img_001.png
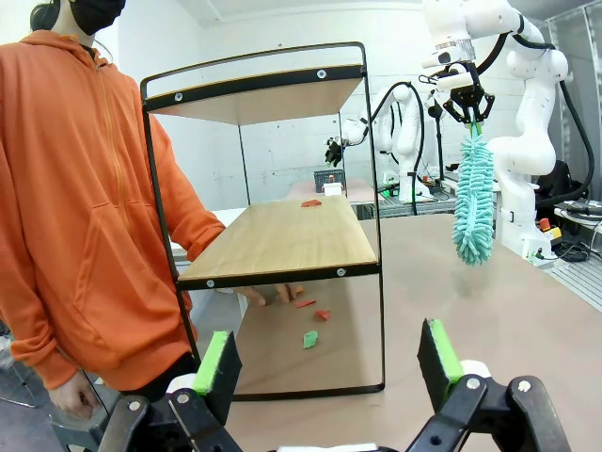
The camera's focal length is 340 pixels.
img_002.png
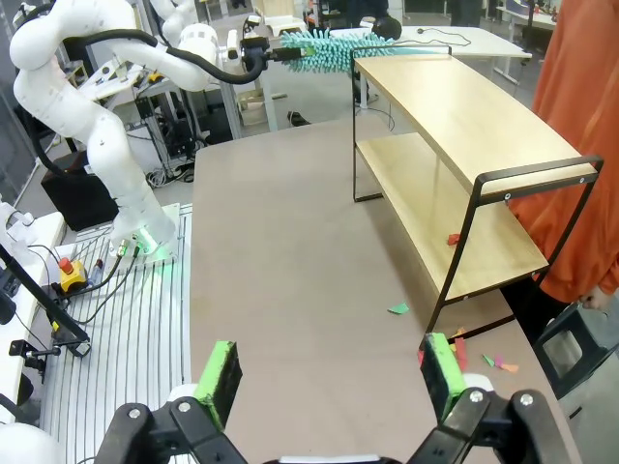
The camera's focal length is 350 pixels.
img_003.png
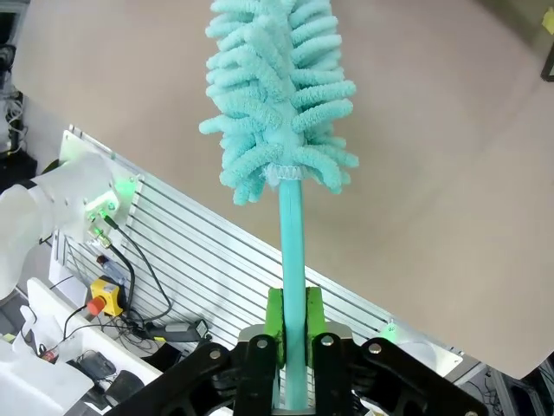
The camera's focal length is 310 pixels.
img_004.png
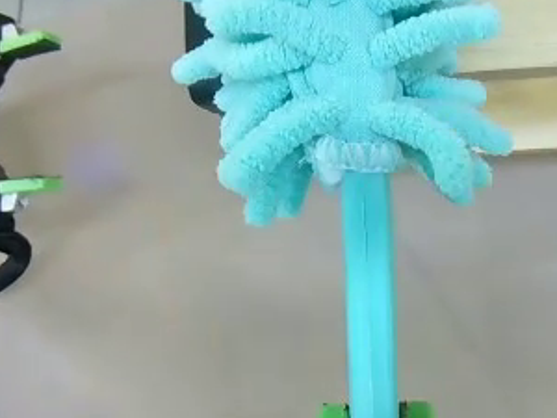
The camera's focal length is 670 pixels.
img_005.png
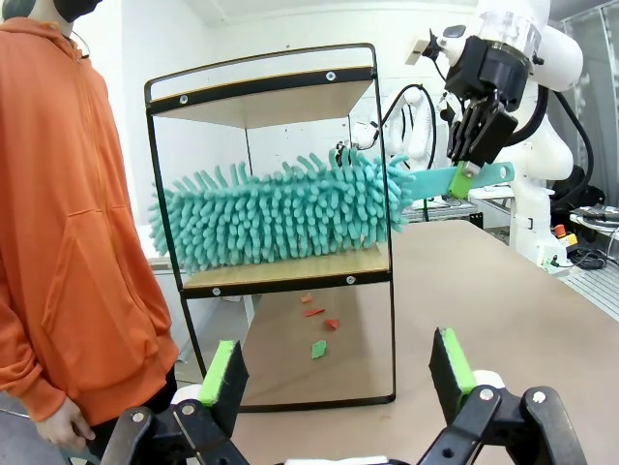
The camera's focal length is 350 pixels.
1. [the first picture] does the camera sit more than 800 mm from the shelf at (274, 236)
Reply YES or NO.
NO.
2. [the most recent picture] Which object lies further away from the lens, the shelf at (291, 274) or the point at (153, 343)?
The point at (153, 343).
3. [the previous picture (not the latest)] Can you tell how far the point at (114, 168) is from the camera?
602 mm.
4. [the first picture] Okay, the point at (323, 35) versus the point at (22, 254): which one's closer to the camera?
The point at (22, 254).
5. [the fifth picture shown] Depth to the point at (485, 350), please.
416 mm.
